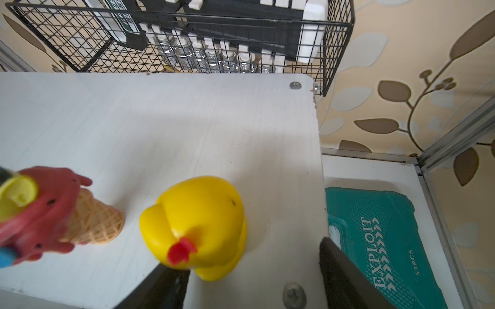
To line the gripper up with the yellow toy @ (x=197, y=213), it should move 21 mm left and 38 mm up.
